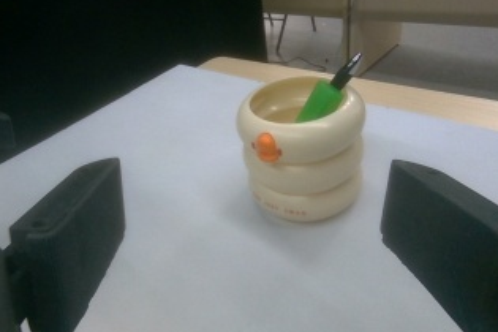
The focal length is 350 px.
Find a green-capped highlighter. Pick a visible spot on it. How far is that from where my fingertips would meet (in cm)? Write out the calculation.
Where the fingertips would meet: at (248, 173), depth ≈ 11.2 cm
Green-capped highlighter: at (324, 100), depth ≈ 26.1 cm
Forward = object depth - fingertip depth = 26.1 - 11.2 = 14.9 cm
Right of the fingertips ≈ 7.0 cm
Down from the fingertips ≈ -4.7 cm
Total distance = sqrt(forward^2 + right^2 + down^2) = sqrt(14.9^2 + 7.0^2 + (-4.7)^2) = 17.1 cm
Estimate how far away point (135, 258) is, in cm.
30.4
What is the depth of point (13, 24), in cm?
74.4
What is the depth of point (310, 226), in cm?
29.4
